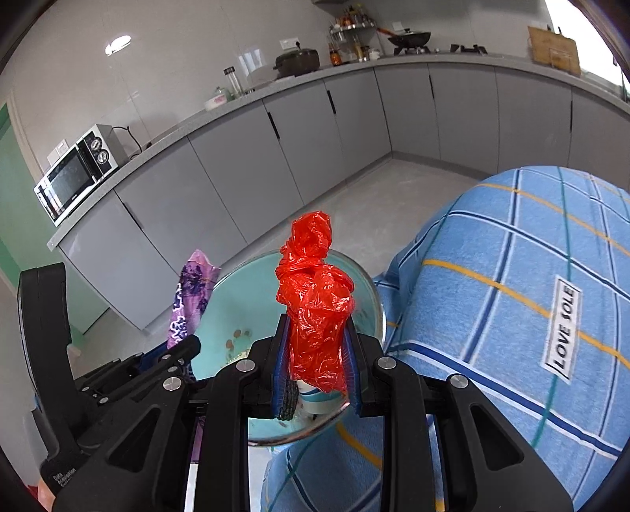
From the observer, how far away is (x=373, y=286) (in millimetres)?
215

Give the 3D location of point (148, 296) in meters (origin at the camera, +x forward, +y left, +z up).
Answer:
(1.020, 0.826, -0.189)

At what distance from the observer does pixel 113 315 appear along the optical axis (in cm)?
133.5

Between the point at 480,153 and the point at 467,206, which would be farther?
the point at 480,153

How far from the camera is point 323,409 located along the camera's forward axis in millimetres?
248

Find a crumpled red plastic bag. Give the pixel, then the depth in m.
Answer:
(315, 303), 0.115 m

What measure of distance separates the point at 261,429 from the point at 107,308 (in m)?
2.008

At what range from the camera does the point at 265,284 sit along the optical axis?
319 mm

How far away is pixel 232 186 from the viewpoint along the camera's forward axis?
107.7cm

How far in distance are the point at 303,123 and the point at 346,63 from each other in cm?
104.7

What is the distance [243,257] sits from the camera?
51.06 inches

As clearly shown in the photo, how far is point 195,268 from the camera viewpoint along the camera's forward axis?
210 millimetres

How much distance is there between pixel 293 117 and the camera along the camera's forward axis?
1.088 metres

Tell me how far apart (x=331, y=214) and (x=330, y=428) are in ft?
4.281

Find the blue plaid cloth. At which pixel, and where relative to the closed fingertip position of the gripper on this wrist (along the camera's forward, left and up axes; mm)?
[512,275], offset (24, -167, 22)

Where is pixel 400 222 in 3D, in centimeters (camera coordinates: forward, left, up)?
(117.6, -44.9, 18.5)

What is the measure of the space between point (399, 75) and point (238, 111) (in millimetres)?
1005

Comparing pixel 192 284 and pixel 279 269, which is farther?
pixel 192 284

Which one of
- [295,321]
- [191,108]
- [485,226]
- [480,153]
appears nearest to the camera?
[295,321]
